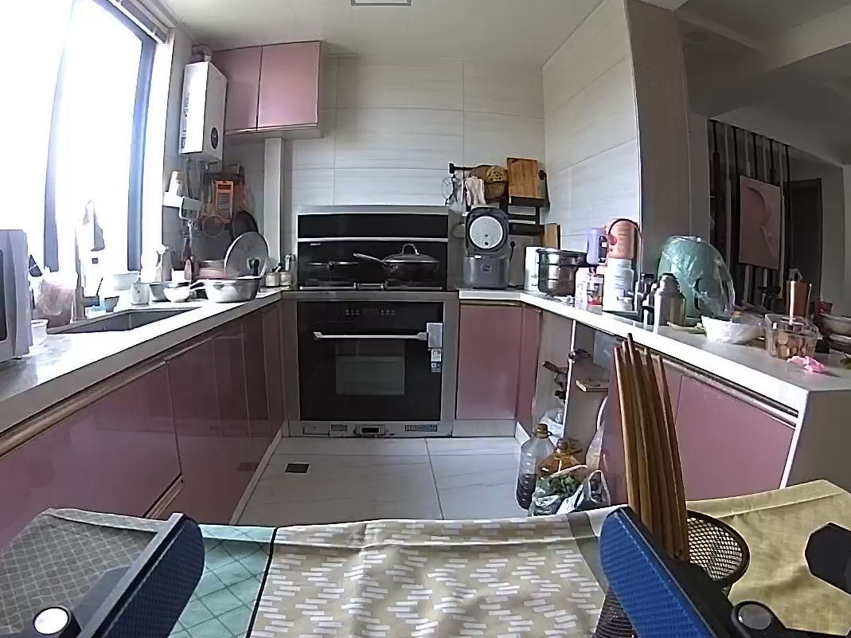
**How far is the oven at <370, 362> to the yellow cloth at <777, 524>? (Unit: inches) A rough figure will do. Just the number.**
89

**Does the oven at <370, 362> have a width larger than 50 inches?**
no

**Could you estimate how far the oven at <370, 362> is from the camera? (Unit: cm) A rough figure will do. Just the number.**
257

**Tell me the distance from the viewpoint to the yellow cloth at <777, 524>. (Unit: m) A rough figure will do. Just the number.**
0.40

